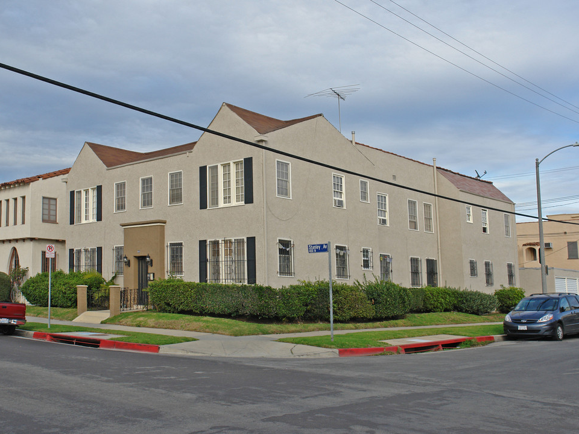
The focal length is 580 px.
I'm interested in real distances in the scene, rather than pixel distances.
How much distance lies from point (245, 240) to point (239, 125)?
4.74 meters

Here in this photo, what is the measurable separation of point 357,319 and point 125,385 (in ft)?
50.5

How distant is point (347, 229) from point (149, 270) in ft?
29.0

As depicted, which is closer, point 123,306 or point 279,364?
point 279,364

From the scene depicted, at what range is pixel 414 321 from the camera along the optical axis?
25714mm

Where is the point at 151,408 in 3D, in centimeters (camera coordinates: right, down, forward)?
(-188, 260, 788)

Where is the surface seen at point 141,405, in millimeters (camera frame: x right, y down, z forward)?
(-2056, 2624, 8071)

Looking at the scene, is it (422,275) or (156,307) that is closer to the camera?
(156,307)

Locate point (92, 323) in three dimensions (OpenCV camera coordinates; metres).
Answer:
(-7.77, 4.22, 22.90)

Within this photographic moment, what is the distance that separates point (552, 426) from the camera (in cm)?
736

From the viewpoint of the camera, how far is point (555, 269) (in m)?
43.0

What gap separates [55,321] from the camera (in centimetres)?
2413

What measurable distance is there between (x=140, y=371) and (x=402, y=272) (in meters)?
20.9

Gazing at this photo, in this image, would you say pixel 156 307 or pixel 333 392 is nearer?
pixel 333 392

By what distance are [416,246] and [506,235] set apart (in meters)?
9.76

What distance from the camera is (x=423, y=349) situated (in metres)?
17.8

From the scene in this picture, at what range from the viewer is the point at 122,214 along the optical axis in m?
27.2

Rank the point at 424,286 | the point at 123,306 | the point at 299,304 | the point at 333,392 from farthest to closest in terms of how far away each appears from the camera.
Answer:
the point at 424,286
the point at 123,306
the point at 299,304
the point at 333,392

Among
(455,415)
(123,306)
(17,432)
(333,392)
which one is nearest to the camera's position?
(17,432)

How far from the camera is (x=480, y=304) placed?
32.3m

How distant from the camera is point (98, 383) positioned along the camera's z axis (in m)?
9.91

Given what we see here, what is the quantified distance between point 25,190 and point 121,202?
8.21 m

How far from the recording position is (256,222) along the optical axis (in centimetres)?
2212
